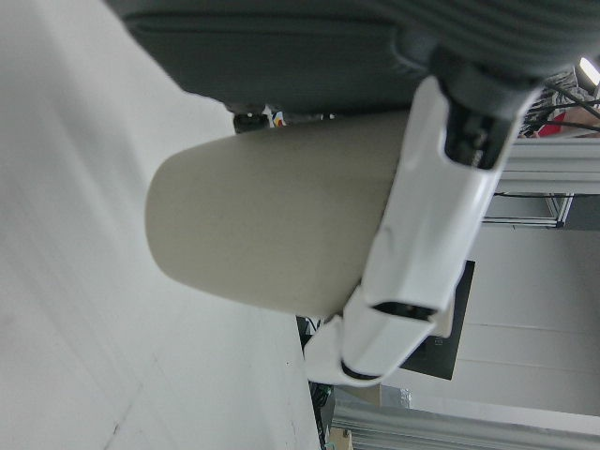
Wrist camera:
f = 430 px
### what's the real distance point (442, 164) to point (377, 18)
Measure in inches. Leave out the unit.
1

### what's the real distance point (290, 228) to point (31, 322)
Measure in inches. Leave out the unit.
8

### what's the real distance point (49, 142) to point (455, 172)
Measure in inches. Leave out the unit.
10

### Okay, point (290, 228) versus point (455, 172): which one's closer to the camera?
point (455, 172)

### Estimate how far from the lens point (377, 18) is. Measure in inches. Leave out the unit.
3

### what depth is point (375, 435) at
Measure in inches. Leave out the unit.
83

